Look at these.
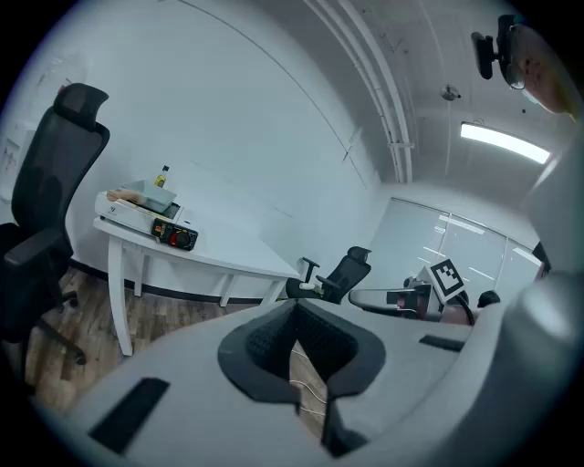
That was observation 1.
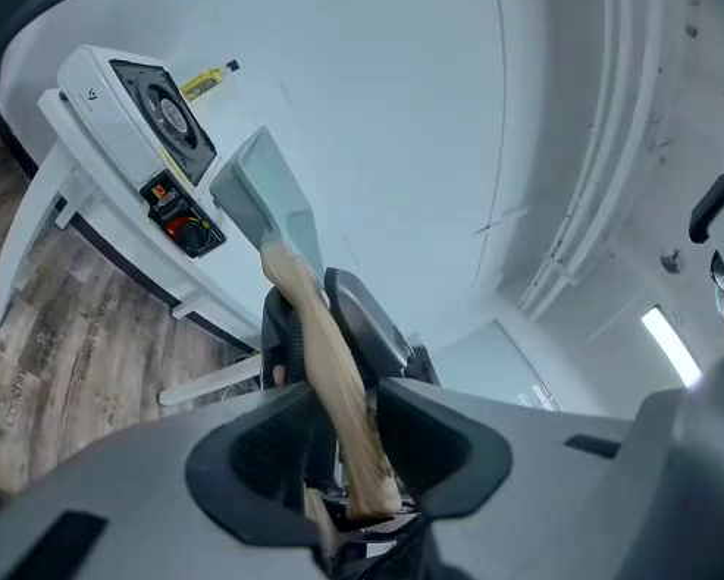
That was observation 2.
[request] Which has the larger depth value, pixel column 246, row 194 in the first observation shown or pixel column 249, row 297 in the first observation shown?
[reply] pixel column 249, row 297 in the first observation shown
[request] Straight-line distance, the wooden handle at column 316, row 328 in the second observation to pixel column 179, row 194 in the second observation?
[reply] approximately 0.283m
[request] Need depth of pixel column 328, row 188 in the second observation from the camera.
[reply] approximately 0.931m
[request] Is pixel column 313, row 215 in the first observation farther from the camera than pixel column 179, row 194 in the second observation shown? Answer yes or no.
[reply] yes
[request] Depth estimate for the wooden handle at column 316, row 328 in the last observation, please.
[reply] approximately 0.108m
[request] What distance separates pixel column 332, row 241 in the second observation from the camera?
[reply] approximately 1.165m
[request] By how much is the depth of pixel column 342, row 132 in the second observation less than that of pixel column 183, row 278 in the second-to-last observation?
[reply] 0.153m
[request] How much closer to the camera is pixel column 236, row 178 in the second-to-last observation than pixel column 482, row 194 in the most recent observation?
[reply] 0.413m
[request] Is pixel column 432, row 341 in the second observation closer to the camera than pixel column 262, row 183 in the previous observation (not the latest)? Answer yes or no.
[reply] no
